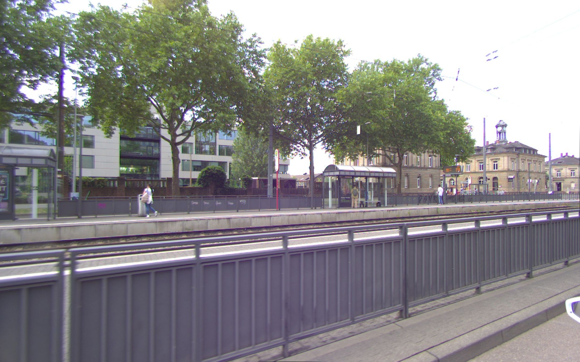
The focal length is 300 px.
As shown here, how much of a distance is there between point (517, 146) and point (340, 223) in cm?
8246

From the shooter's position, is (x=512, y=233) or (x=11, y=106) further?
(x=11, y=106)

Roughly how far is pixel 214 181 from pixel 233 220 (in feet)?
76.3

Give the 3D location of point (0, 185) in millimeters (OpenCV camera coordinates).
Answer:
(-12298, 85, 12529)

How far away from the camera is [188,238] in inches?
394

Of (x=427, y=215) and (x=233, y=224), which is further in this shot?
(x=427, y=215)

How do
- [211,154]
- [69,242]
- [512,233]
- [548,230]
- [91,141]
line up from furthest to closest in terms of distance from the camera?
[211,154] → [91,141] → [69,242] → [548,230] → [512,233]

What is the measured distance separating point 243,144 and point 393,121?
2727cm

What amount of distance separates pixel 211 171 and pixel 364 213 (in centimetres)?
2267

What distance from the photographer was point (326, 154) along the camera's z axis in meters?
37.3

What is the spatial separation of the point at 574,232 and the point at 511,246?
2.63 metres

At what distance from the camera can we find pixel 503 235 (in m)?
4.21

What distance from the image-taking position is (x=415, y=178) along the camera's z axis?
5450 centimetres

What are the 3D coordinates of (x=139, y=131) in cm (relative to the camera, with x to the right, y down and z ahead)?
(-1598, -518, 3114)

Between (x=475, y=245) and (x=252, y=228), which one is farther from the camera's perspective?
(x=252, y=228)

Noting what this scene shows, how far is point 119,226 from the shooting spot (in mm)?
11028

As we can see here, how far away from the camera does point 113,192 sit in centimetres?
3031

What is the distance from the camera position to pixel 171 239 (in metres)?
9.79

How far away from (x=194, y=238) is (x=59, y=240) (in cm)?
454

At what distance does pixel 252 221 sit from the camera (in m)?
13.8

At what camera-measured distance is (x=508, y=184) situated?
7312 centimetres

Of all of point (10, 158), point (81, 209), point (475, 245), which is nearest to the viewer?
point (475, 245)

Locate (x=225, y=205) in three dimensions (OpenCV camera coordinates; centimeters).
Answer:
(-395, 129, 1757)
